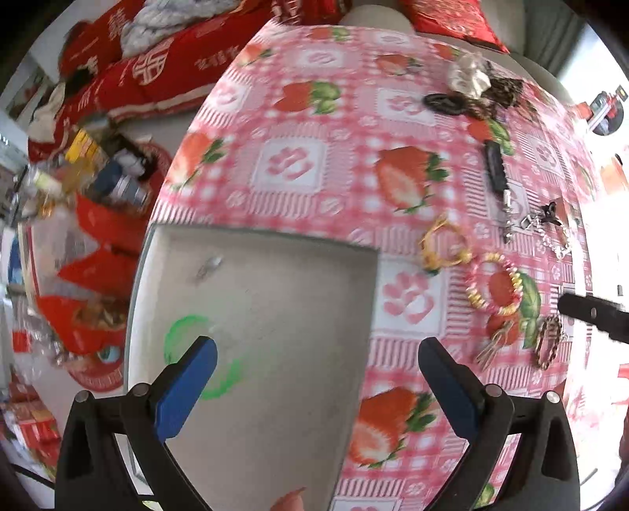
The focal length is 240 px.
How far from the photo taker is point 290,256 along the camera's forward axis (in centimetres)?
20.8

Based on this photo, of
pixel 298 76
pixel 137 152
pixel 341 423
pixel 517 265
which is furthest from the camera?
pixel 137 152

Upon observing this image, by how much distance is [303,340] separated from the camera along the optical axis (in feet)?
0.633

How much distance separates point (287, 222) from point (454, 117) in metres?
0.267

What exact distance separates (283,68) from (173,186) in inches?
10.06

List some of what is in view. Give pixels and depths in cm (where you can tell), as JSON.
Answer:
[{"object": "black hair tie", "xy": [442, 103]}, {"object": "black clip", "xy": [495, 165], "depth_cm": 21.6}, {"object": "silver chain", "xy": [547, 232]}, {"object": "green ring", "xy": [185, 346]}, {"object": "grey tray", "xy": [275, 298], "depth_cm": 20.2}, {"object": "silver scrunchie", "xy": [468, 74]}]

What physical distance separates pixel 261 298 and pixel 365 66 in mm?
372

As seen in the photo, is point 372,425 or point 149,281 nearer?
point 372,425

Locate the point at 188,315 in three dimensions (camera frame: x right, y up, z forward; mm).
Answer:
(-121, -44, 202)

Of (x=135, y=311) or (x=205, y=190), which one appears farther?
(x=205, y=190)

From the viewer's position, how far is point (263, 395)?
18.4 centimetres

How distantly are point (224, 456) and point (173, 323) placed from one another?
5.58 inches

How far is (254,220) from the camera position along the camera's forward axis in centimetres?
22.6

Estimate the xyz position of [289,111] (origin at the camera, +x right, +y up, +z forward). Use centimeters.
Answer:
(-3.5, 19.7, 25.7)

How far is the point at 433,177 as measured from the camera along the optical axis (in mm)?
223

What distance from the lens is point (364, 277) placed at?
19.9 centimetres

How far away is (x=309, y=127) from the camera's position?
0.814ft

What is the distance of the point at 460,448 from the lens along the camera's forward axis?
0.161 m
